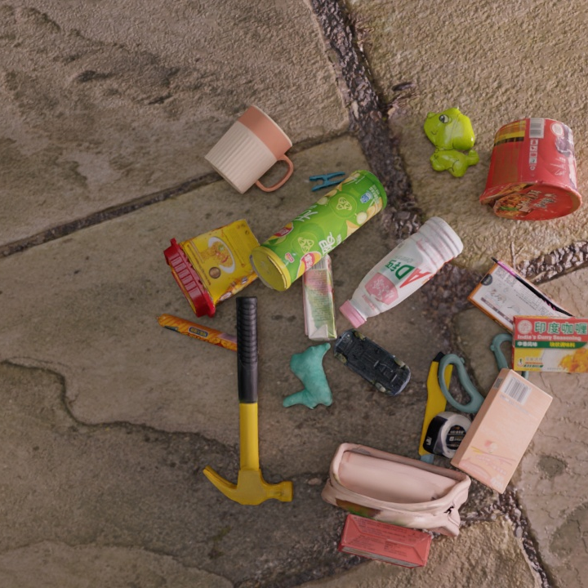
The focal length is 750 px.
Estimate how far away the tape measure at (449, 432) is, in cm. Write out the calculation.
Opposite edges: (456, 412), (433, 454)
Real size ≈ 6.7 cm
Size in pixels = √((456 − 433)² + (454 − 412)²) = 48 px
Distance = focal length × real size ÷ size in pixels = 750 × 6.7 ÷ 48 = 104.7 cm
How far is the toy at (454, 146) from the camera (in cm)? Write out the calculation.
Opposite edges: (446, 109), (459, 177)
Real size ≈ 10.4 cm
Size in pixels = √((459 − 446)² + (177 − 109)²) = 69 px
Distance = focal length × real size ÷ size in pixels = 750 × 10.4 ÷ 69 = 113.0 cm
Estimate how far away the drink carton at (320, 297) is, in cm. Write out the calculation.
Opposite edges: (324, 256), (330, 340)
Real size ≈ 12.3 cm
Size in pixels = √((330 − 324)² + (340 − 256)²) = 84 px
Distance = focal length × real size ÷ size in pixels = 750 × 12.3 ÷ 84 = 109.8 cm
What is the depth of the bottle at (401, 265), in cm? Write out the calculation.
Opposite edges: (347, 318), (452, 229)
Real size ≈ 20.1 cm
Size in pixels = √((452 − 347)² + (318 − 229)²) = 138 px
Distance = focal length × real size ÷ size in pixels = 750 × 20.1 ÷ 138 = 109.2 cm
